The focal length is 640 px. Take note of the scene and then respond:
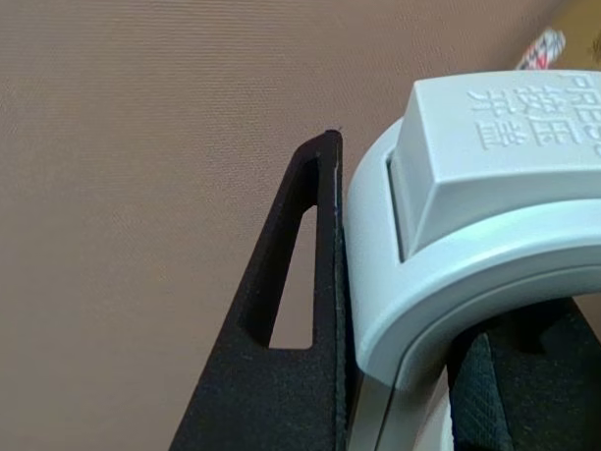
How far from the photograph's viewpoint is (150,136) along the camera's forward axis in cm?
30.1

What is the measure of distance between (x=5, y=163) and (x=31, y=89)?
0.128 ft

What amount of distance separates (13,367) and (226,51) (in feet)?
0.71

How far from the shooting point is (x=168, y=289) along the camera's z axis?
362 mm

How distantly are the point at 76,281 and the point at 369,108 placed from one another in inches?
6.92

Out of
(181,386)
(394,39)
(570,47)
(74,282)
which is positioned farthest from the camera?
(181,386)

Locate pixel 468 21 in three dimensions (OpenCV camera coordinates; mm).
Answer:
(82, -99, 302)

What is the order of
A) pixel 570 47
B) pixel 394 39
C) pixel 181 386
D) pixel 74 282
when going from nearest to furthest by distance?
1. pixel 570 47
2. pixel 394 39
3. pixel 74 282
4. pixel 181 386

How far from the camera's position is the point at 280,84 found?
30.0 centimetres

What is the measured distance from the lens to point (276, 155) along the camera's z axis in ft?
1.06

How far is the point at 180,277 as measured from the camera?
35.8 centimetres

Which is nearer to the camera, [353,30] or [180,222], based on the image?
[353,30]

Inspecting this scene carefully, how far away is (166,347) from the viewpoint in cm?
38.9

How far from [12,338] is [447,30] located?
277 mm

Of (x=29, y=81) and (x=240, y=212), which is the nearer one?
(x=29, y=81)

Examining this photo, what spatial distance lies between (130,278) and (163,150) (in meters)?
0.08

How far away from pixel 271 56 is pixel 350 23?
0.128 ft

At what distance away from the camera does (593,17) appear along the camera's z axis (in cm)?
25.7

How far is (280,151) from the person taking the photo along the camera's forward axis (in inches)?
12.77

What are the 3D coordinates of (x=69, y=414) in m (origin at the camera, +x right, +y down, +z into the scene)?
(-0.138, 0.114, 0.404)

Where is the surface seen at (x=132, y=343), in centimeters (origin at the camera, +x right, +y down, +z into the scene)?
(-9.5, 6.7, 37.9)

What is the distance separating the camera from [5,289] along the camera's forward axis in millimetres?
335

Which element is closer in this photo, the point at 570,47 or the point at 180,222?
the point at 570,47
